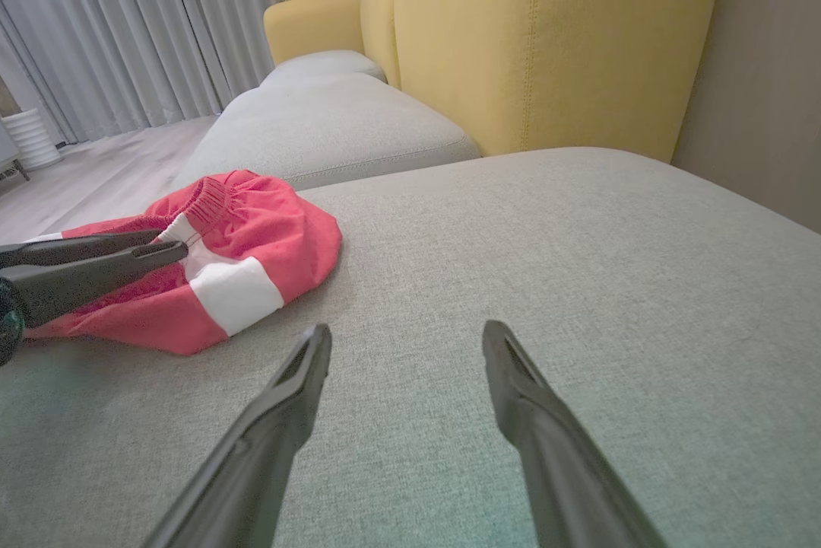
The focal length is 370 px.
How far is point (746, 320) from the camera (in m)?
0.198
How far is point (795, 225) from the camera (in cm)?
26.8
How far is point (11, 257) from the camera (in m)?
0.193
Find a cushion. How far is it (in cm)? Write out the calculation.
Pixel: (334, 130)
Edge pixels: (194, 151), (436, 112)
Size in pixels = √((436 - 194)² + (151 - 112)²) = 245 px
True size ≈ 49.1 cm
Distance from the camera = focal length · true size / size in pixels = 370 · 49.1 / 245 = 74.2 cm
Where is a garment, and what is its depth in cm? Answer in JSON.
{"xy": [260, 237], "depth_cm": 22.9}
